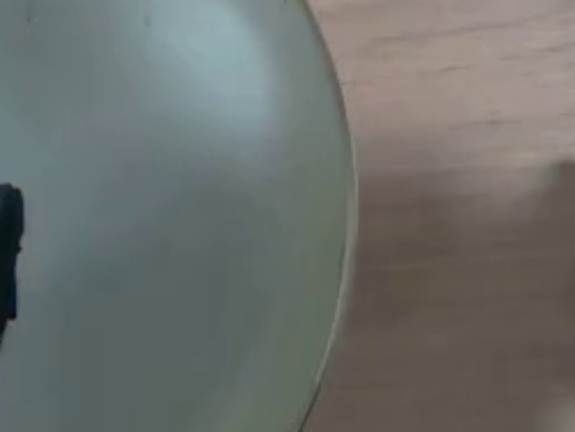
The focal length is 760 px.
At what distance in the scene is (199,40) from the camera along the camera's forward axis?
150 millimetres

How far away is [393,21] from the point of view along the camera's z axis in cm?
14.8

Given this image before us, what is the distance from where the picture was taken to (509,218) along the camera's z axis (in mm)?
138

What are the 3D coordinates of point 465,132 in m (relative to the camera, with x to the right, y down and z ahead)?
(0.033, -0.015, 0.141)

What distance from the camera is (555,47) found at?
0.473ft

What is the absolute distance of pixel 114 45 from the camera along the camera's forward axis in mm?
155

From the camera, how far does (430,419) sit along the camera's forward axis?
13.4 centimetres

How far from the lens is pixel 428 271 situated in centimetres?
13.7

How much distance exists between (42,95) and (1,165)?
17mm

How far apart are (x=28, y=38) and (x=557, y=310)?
4.60 inches

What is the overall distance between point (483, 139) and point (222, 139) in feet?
0.160

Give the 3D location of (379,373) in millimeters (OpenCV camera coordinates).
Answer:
(17, 28, 136)

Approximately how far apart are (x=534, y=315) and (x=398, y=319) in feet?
0.078

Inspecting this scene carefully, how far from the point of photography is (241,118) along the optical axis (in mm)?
147

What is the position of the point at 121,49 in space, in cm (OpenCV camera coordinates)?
(-3.4, -3.4, 15.5)

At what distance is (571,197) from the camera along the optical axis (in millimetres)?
137
